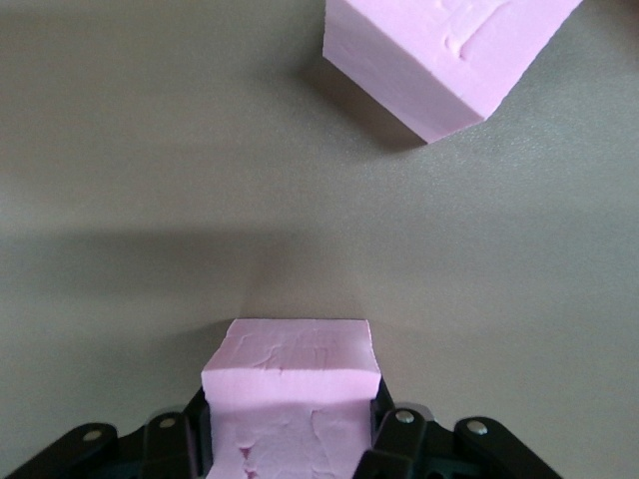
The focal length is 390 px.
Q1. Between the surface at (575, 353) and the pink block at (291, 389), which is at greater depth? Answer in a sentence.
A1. Given the surface at (575, 353) and the pink block at (291, 389), the farther one from the lens is the surface at (575, 353).

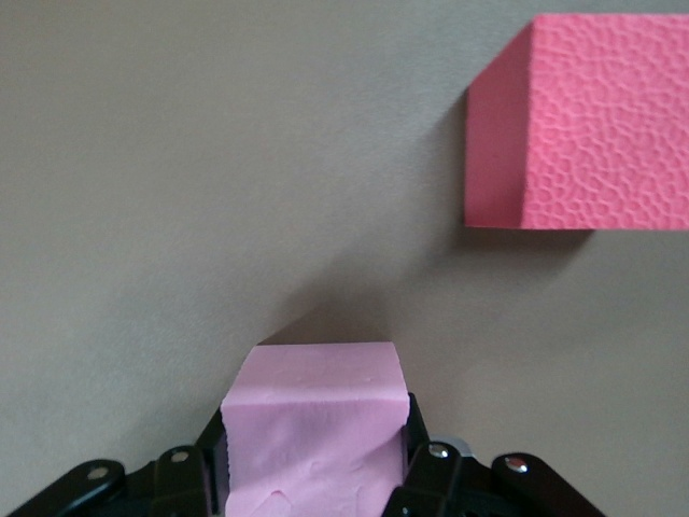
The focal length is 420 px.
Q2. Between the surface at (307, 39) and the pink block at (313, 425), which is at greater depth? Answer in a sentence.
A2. Given the surface at (307, 39) and the pink block at (313, 425), the farther one from the lens is the surface at (307, 39).

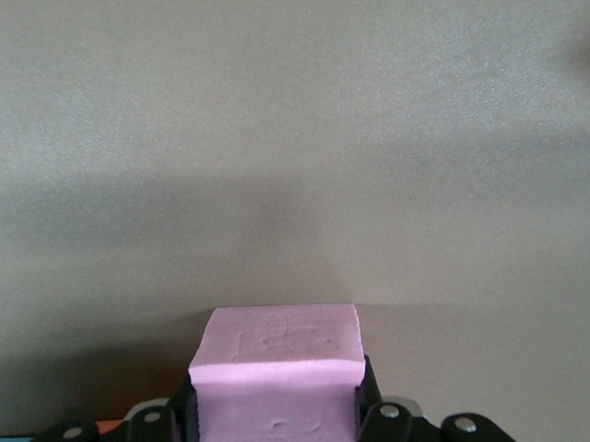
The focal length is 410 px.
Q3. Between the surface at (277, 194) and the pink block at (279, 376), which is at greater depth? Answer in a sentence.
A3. Given the surface at (277, 194) and the pink block at (279, 376), the farther one from the lens is the surface at (277, 194).

